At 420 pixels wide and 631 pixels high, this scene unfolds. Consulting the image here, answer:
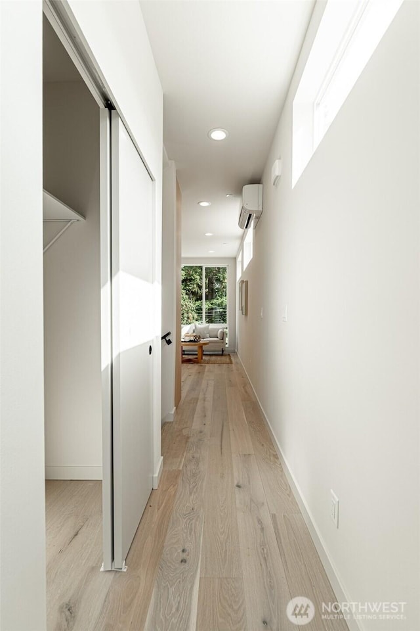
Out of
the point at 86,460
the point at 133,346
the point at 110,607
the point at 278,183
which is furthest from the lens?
the point at 278,183

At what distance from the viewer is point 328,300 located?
1.59 meters

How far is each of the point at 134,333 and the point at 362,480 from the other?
45.6 inches

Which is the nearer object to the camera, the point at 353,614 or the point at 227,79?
the point at 353,614

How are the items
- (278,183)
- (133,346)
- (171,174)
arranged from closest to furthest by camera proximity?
(133,346) < (278,183) < (171,174)

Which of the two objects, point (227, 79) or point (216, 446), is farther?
point (216, 446)

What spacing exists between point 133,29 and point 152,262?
1.15m

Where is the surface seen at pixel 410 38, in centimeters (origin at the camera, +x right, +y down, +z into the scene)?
(51, -70, 91)

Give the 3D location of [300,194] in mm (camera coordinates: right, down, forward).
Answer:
(538, -722, 2135)

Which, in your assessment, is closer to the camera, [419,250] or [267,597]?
[419,250]

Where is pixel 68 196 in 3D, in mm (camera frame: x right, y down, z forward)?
(-903, -761, 2287)

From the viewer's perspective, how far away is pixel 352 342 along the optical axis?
1.30 meters

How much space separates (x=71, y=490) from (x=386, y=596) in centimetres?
180

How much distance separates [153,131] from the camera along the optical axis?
7.16ft

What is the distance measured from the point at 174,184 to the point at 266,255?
3.94ft

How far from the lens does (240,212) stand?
15.6 ft

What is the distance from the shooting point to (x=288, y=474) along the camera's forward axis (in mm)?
2340

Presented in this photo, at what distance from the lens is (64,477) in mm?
2318

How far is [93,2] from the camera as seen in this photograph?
1.09 meters

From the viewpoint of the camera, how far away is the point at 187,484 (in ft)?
7.41

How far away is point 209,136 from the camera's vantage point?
314cm

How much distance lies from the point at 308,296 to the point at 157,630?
1.55 meters

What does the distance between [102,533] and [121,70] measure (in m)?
2.11
